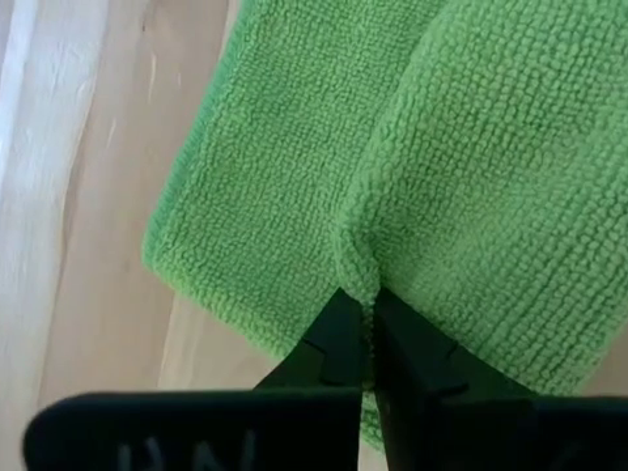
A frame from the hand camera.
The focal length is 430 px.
How far away from the viewer does point column 359, row 261 sit? (Unit: cm)
10.4 centimeters

Between point column 37, row 160 and point column 274, row 318, which is nearer the lens?
point column 274, row 318

In this picture, how far from the camera is point column 410, row 221? (Unit: cm)
10.6 centimeters

Give the depth of point column 525, row 281 relative to the camera. (Unit: cm)
9.3 centimeters

Compute the depth of point column 469, row 318 in camera coordinates. (Unit: cm)
9.6 centimeters

